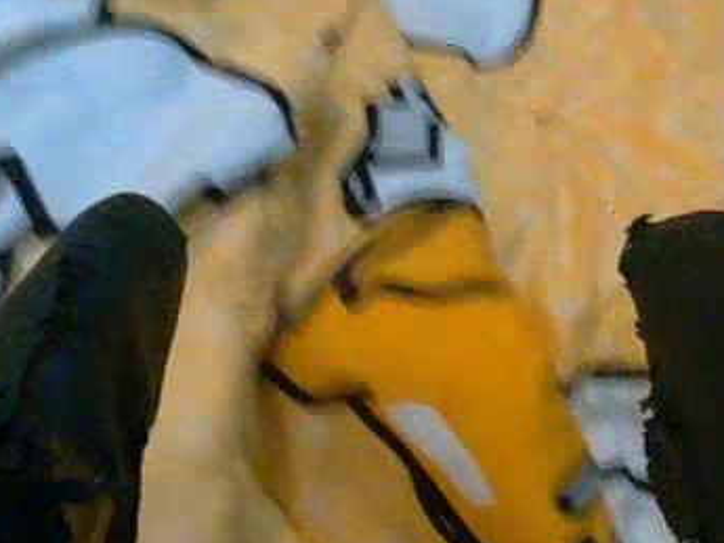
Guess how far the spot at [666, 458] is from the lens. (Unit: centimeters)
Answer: 9.6 cm
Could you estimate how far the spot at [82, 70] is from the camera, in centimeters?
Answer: 26.5 cm
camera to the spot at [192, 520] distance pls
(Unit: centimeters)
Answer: 23.1 cm
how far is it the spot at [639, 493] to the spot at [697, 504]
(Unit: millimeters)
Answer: 220 mm
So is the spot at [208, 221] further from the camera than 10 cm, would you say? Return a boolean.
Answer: true
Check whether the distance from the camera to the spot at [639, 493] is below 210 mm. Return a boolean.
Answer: false
